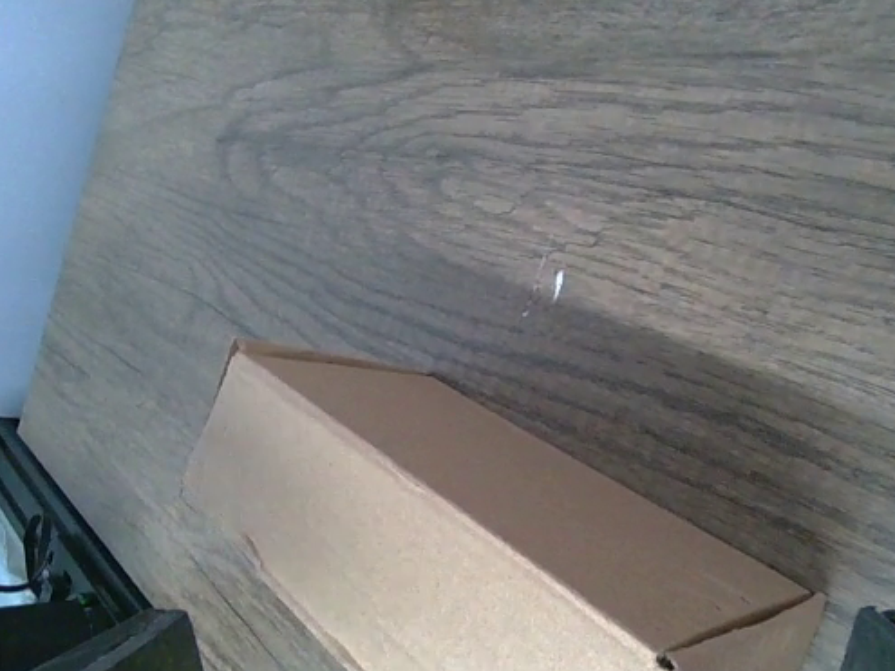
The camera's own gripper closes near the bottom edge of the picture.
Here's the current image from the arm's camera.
Relative to my fingertips, how far to the side is the box at (579, 652)? Use m. Return JSON. Use signs: + is left.
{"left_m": -0.012}
The box at (579, 652) — how far ahead of the fingertips along the approach axis? Use m. Return JSON.
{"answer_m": 0.034}
